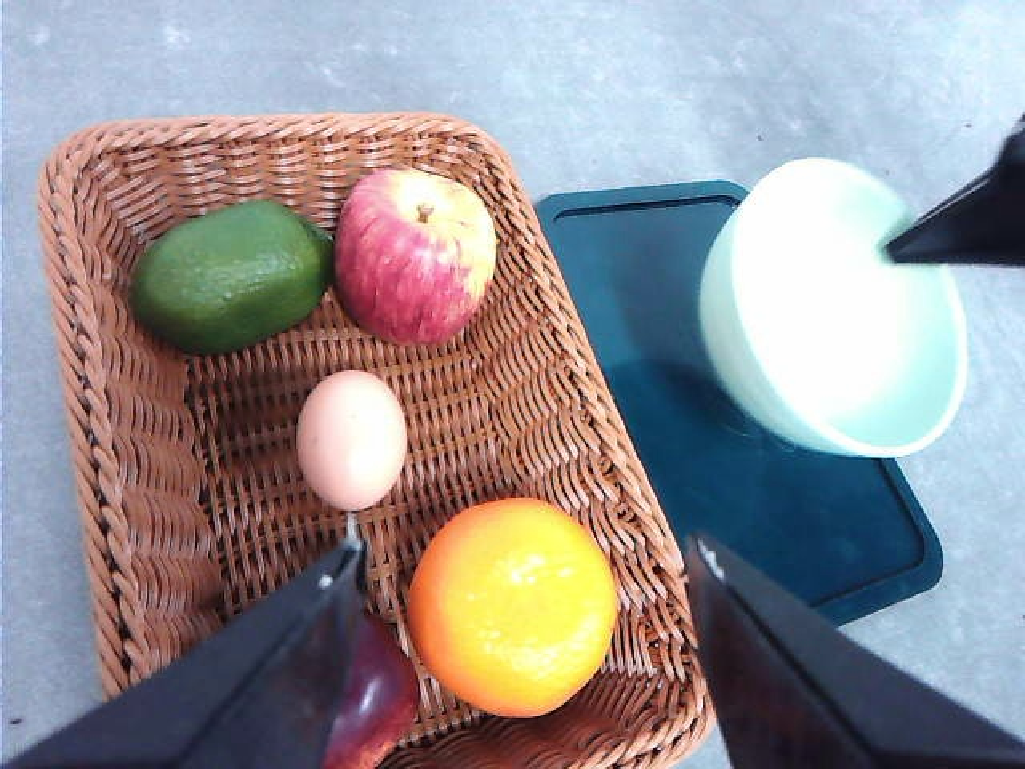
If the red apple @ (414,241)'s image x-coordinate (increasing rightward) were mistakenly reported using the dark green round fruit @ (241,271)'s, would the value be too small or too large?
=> too small
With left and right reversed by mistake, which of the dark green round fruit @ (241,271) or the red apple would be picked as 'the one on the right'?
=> the dark green round fruit
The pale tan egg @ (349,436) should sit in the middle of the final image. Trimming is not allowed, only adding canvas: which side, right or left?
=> left
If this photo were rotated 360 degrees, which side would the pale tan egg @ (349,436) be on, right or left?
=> left
